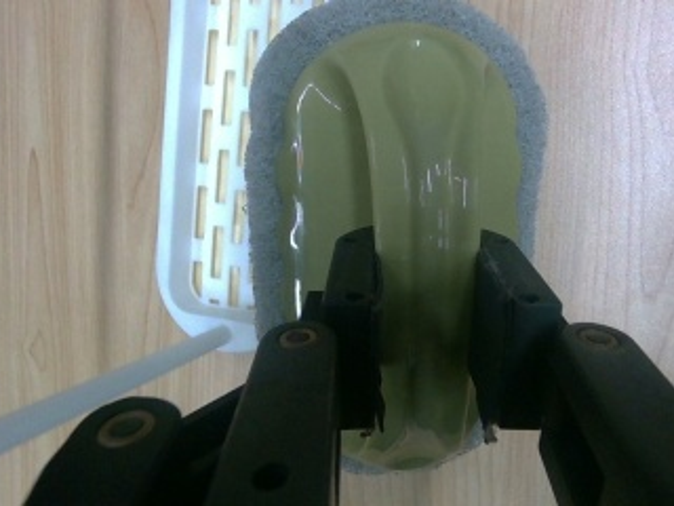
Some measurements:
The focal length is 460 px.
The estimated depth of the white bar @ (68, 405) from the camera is 10.5 centimeters.
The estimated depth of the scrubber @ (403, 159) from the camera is 9.1 centimeters.
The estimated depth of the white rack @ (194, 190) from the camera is 19.9 centimeters.
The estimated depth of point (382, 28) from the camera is 9.8 centimeters.
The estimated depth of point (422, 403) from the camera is 9.5 centimeters.
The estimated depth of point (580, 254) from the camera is 16.5 centimeters.
